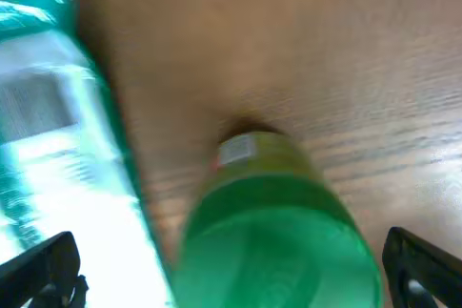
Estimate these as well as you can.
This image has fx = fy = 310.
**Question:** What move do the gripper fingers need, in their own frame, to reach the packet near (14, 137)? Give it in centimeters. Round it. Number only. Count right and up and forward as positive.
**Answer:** -11, +0, +7

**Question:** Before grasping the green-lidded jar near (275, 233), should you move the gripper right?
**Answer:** yes

